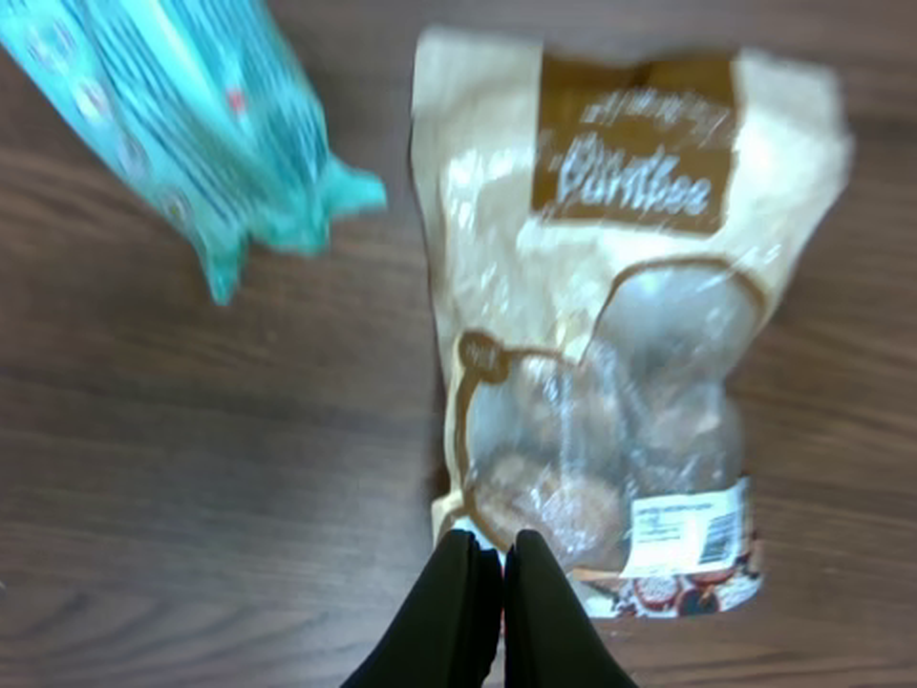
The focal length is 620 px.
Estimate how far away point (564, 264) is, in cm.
21.5
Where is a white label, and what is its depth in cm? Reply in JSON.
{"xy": [686, 526], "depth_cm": 23.5}
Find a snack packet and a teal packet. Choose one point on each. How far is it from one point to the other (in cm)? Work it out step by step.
Snack packet: pixel (631, 184), depth: about 20.9 cm
Teal packet: pixel (169, 77), depth: about 17.5 cm
Offset across the image: about 14.1 cm
Depth offset = 20.9 - 17.5 = 3.4 cm
Distance = sqrt(offset across the image^2 + depth offset^2) = sqrt(14.1^2 + 3.4^2) = 14.5 cm
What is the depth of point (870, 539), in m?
0.30
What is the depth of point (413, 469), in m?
0.25
